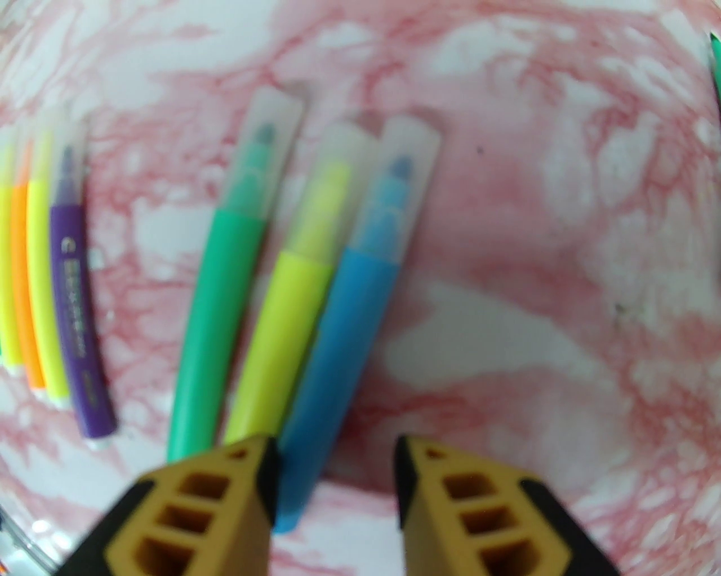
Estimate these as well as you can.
After rotating the frame by 180°, which direction from the green pen at pixel column 274, row 115, left or right, would you look to find the purple pen at pixel column 69, row 252?
a: left
b: right
Answer: b: right
Which way should the wrist camera pan, right or left, to push the purple pen at pixel column 69, row 252 out of the image soonest?
a: right
b: left
Answer: a: right
